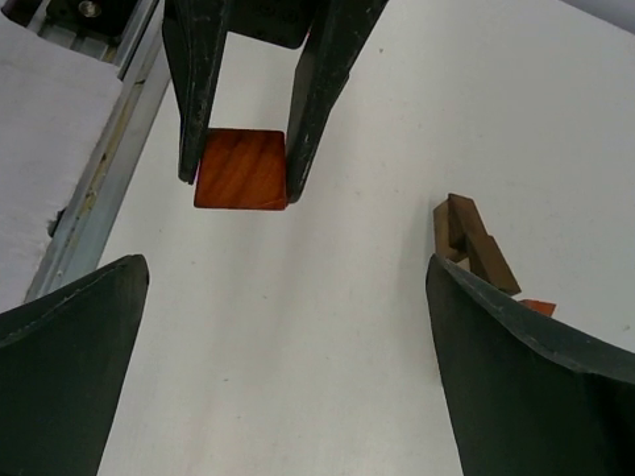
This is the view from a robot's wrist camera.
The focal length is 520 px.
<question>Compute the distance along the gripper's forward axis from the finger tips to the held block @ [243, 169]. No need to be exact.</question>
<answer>About 4 cm</answer>
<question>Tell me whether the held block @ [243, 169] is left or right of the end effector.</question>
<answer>Left</answer>
